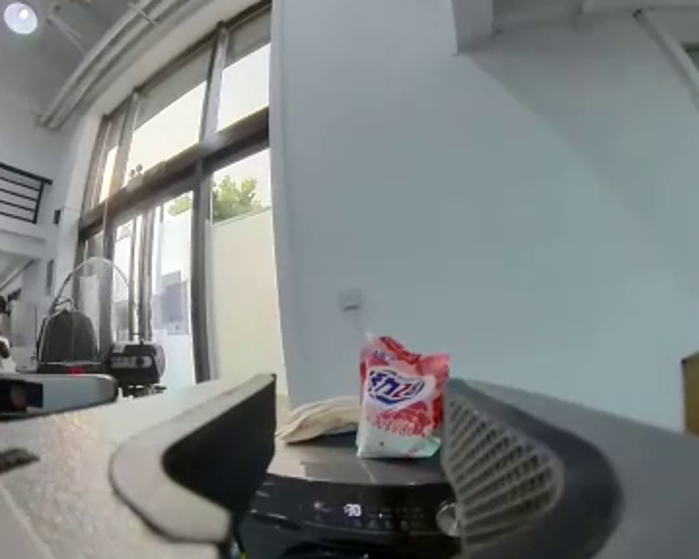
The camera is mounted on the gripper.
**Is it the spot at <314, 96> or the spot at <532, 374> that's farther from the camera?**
the spot at <314, 96>

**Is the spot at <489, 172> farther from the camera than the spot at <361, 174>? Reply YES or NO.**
NO

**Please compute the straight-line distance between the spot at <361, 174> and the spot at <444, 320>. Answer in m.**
0.80m

